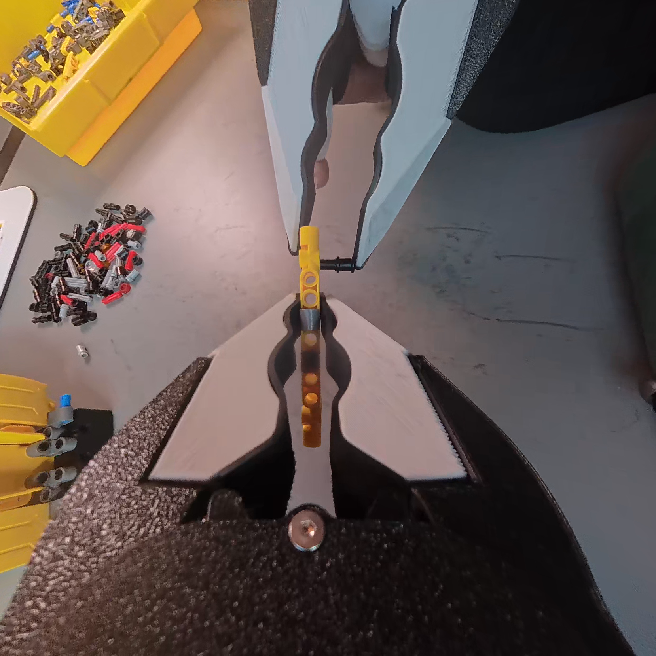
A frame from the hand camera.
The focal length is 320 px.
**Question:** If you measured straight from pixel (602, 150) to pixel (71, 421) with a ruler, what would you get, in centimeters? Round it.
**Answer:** 34 cm

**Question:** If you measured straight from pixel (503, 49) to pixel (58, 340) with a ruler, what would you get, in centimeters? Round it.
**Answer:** 37 cm

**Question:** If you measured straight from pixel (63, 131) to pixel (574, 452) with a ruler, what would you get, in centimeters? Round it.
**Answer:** 42 cm

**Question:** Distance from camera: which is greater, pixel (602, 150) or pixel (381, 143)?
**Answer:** pixel (602, 150)

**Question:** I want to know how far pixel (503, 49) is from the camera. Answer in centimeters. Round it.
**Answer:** 20 cm

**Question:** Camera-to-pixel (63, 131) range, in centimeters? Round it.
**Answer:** 26 cm

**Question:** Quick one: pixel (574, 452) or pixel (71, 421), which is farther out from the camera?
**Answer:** pixel (71, 421)

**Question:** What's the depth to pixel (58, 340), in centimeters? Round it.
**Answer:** 24 cm

